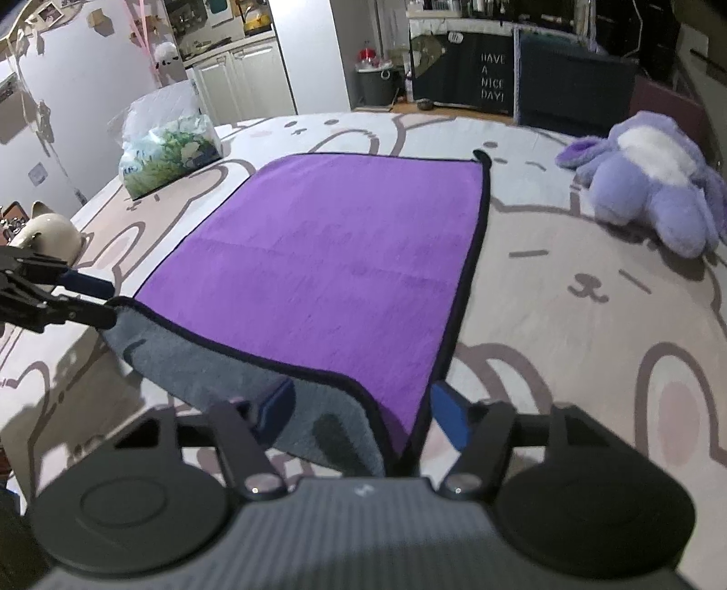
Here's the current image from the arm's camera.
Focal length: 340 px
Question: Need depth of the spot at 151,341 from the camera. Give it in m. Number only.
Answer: 0.230

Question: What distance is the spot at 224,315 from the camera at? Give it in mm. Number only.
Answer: 248

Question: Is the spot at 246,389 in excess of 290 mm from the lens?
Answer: no

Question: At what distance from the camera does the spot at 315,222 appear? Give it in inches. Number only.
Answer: 12.0

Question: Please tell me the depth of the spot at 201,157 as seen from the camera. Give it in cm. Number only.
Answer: 46.1

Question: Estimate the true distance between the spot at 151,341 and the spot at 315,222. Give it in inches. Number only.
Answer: 7.1

